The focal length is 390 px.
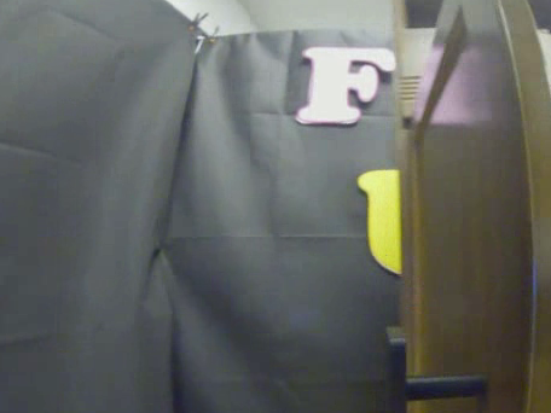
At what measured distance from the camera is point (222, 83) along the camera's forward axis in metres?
1.254

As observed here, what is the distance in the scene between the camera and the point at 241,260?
3.305ft

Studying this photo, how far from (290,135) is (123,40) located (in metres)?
0.635

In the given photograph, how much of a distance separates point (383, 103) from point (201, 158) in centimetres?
57.2

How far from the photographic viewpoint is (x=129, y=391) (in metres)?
0.731

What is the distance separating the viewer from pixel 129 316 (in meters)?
0.815

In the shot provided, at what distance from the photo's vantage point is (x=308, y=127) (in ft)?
3.735

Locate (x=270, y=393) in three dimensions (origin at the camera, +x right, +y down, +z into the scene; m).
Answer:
(-0.038, 0.543, 0.904)

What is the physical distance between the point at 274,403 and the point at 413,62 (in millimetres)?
932

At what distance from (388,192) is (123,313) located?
74.9 cm

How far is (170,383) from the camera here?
2.809 ft

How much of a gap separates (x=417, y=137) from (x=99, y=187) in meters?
0.742

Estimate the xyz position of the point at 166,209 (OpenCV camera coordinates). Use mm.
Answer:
(-308, -2, 1062)

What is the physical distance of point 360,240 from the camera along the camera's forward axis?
98.3 cm

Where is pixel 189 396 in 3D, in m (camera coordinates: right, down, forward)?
(-0.260, 0.543, 0.897)

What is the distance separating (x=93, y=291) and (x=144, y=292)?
153mm

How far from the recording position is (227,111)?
120.0 centimetres

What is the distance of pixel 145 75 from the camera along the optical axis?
3.494ft
